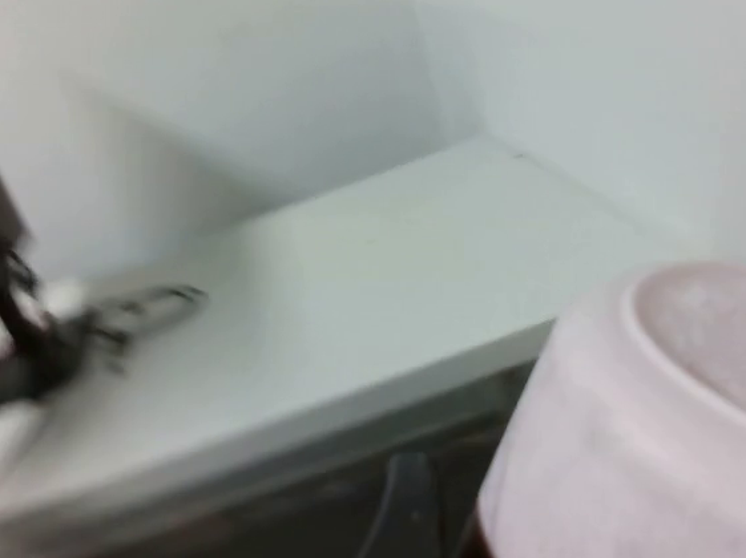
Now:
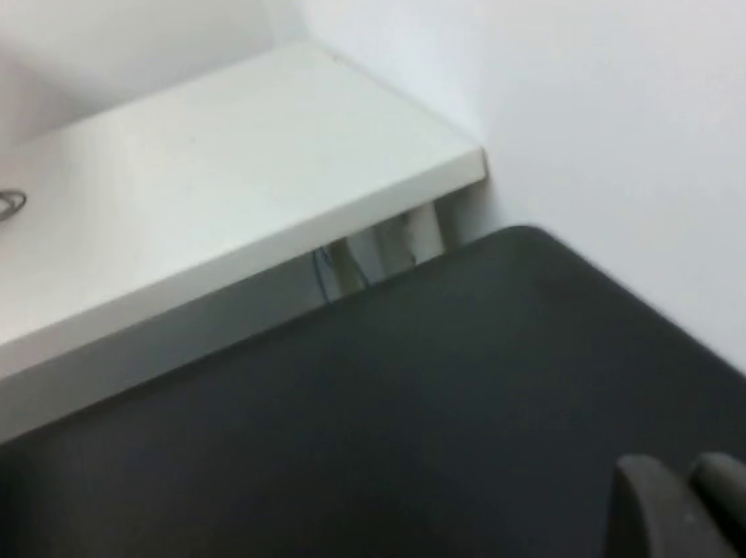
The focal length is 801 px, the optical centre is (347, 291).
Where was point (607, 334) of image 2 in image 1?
out of view
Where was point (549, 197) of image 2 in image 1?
out of view
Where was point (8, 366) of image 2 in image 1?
[184, 480]
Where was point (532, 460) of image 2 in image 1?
out of view
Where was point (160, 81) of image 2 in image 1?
[334, 180]
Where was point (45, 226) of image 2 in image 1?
[223, 328]
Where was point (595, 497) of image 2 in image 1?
out of view
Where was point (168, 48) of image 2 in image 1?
[344, 148]
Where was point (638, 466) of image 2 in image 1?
on the gripper
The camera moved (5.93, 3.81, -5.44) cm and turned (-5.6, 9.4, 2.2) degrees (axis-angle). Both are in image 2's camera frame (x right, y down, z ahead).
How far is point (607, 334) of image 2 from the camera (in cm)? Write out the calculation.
In image 1: out of view, so can't triangulate
Depth by eye ≈ 62.8 cm
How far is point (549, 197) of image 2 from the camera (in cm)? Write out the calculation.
In image 1: out of view, so can't triangulate
Depth by eye ≈ 68.2 cm
